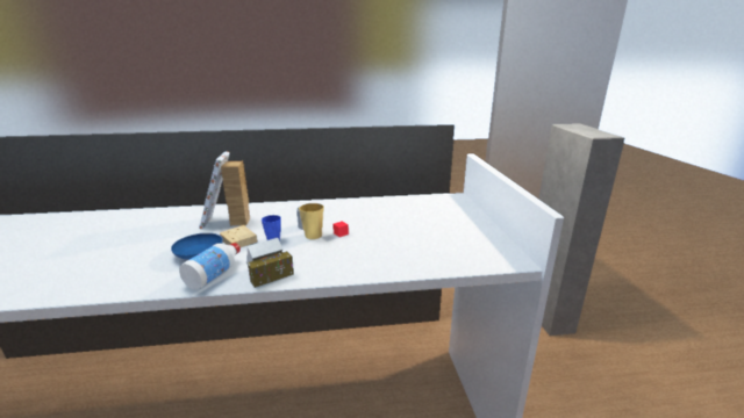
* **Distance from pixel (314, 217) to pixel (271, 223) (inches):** 4.5 in
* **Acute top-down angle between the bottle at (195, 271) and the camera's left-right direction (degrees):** 67 degrees
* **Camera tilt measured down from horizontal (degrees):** 23 degrees
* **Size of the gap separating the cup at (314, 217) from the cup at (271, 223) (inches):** 2.0 in
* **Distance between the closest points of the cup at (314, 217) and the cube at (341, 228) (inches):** 1.1 in
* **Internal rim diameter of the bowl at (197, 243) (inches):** 4.8 in
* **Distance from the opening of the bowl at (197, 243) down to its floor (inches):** 1.0 in
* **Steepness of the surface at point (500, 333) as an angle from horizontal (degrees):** 90 degrees
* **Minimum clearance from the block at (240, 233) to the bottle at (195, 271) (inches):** 1.7 in
